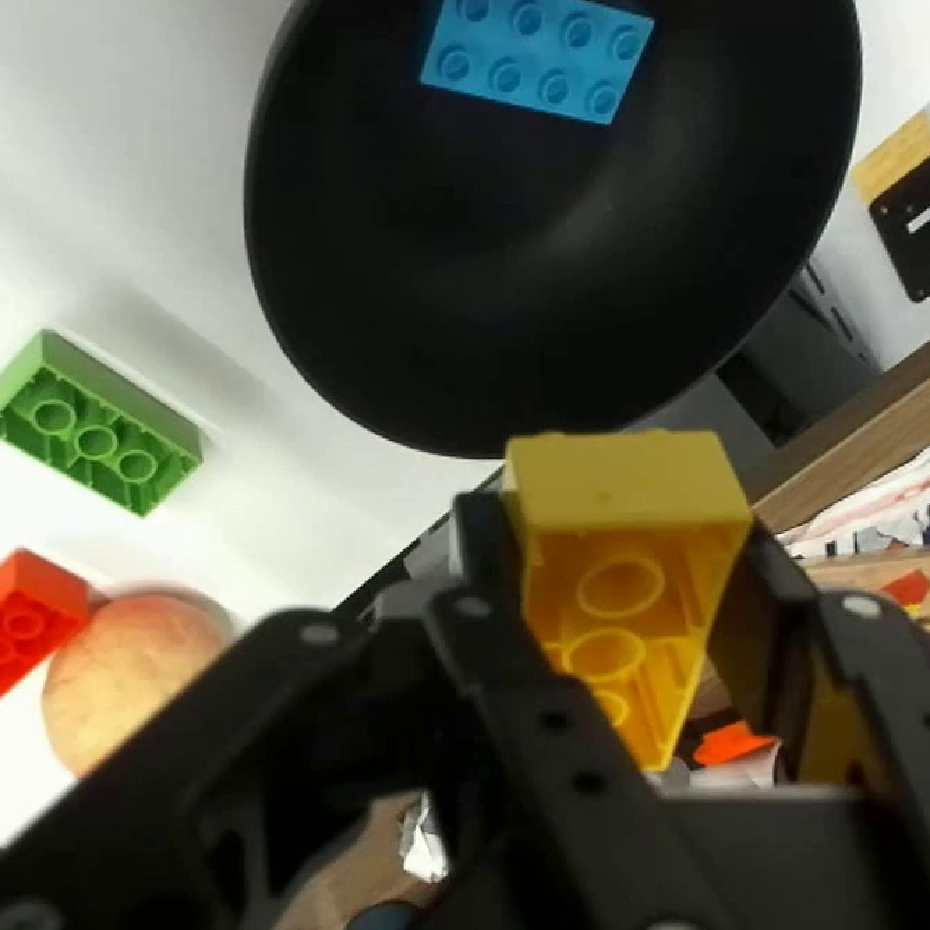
- Is the green block near (94, 425) less broad than 1.9 centimetres? Answer in JSON.
- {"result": false}
- Direction check: does moving the red block near (2, 632) to the bowl near (495, 307) mean going left or right in the image? Answer in JSON.
- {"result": "right"}
- To get to the bowl near (495, 307) in this view, which way must the green block near (94, 425) slide, left or right? Answer in JSON.
- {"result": "right"}
- hey, in this photo is the yellow block near (636, 488) on the left or right side of the red block near (2, 632)? Answer in JSON.
- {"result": "right"}
- Using the green block near (94, 425) as the baseline, is the yellow block near (636, 488) farther from the camera or closer to it? Answer in JSON.
- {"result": "closer"}
- If the robot picked up the green block near (94, 425) and carried it over to the red block near (2, 632), would it move up or down in the image? Answer in JSON.
- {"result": "down"}
- How does the yellow block near (636, 488) compare with the bowl near (495, 307) in distance from the camera? Answer farther or closer. Answer in JSON.
- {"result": "closer"}
